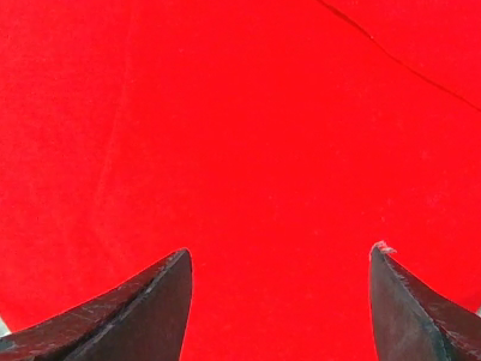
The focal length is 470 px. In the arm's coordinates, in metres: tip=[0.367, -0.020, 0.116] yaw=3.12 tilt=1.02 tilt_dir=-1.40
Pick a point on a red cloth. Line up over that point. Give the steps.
Red cloth: at (126, 98)
Going straight down, the gripper lands at: (347, 262)
Gap right in the image ≈ -0.140 m
Gap up in the image ≈ 0.102 m
Image right, in the arm's axes = (cos(yaw), sin(yaw)) = (cos(3.12), sin(3.12)) = (-1.000, 0.022)
Image up, in the arm's axes = (-sin(yaw), cos(yaw)) = (-0.022, -1.000)
Move = gap right × image right + gap up × image up = -0.140 × (-1.000, 0.022) + 0.102 × (-0.022, -1.000) = (0.138, -0.105) m
New position = tip + move = (0.367, -0.020) + (0.138, -0.105) = (0.505, -0.125) m
Distance to move = √(0.138² + (-0.105)²) = 0.173 m
Lined up before the move (within 0.02 m)? 0.173 ≥ 0.02, so no
